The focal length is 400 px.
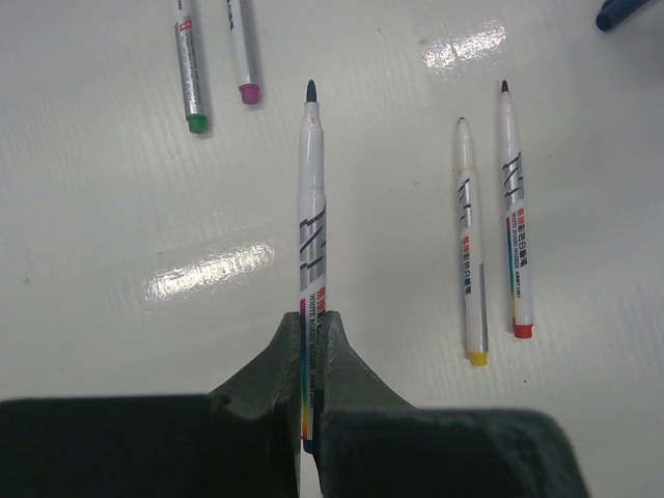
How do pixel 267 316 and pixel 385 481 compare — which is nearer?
pixel 385 481

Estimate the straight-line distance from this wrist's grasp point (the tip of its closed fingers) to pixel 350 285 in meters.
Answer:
0.070

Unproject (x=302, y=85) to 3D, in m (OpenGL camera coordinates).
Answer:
(-0.019, 0.089, -0.214)

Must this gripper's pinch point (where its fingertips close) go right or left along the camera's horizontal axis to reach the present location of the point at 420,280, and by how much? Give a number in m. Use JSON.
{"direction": "right", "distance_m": 0.053}

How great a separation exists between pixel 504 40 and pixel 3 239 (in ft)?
0.953

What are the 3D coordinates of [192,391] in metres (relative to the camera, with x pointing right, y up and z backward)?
(-0.079, -0.076, -0.219)

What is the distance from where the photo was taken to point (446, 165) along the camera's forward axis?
8.42 inches

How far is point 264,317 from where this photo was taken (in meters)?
0.217

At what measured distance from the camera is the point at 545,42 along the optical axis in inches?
8.34

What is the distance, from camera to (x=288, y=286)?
21.7 centimetres

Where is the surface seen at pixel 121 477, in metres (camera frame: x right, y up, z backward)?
(-0.016, -0.017, -0.030)

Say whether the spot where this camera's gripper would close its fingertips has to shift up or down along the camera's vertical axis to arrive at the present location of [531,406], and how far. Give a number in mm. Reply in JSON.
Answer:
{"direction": "down", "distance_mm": 59}

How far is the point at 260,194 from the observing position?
215mm

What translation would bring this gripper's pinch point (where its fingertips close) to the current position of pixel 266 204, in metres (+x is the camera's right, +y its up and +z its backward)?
(-0.030, 0.050, -0.067)

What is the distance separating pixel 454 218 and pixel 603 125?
94mm

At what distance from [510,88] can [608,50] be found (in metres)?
0.056

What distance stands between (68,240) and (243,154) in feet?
0.348

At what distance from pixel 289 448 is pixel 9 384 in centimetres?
23.4

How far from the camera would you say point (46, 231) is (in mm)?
217

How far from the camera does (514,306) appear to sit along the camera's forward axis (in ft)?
0.692

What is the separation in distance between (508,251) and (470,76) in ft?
0.312

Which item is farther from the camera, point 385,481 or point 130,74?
point 130,74

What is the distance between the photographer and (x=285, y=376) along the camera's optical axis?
0.088 m

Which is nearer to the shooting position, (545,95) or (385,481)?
(385,481)

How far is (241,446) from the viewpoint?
0.046 m
